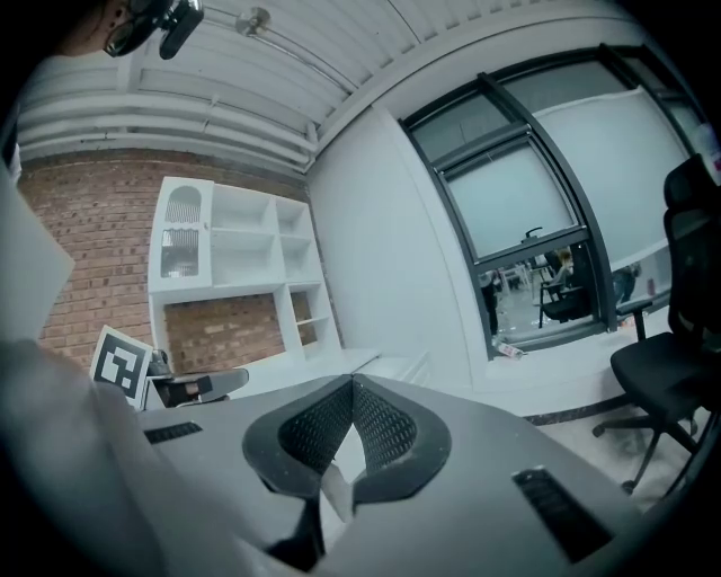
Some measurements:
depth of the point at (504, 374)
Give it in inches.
About 30.3 in.

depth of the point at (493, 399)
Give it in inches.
About 28.6 in.

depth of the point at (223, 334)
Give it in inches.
About 33.5 in.

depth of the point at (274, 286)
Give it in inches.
About 38.3 in.

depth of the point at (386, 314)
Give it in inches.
About 47.6 in.

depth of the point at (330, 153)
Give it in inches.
About 55.9 in.

